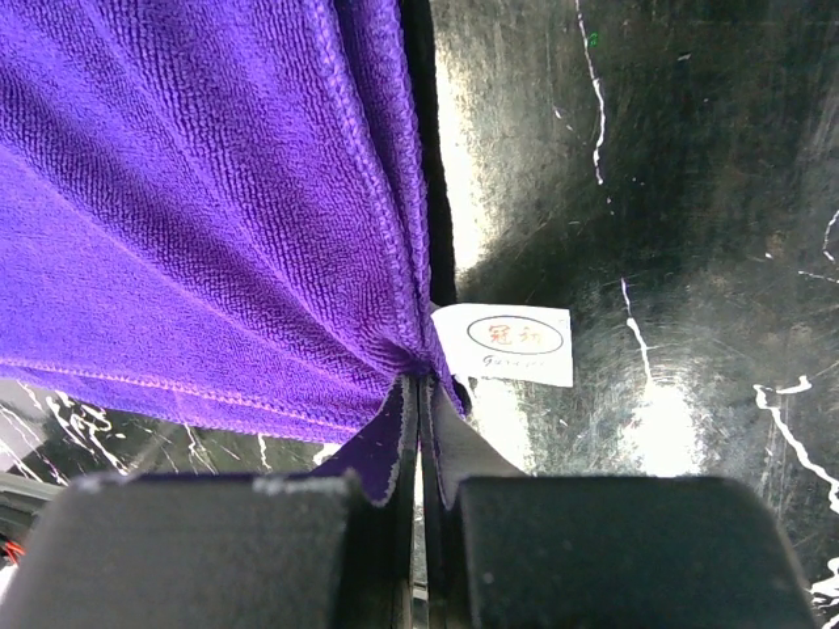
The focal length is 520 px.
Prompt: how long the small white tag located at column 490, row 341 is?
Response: 35 millimetres

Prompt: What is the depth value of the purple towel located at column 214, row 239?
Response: 151 millimetres

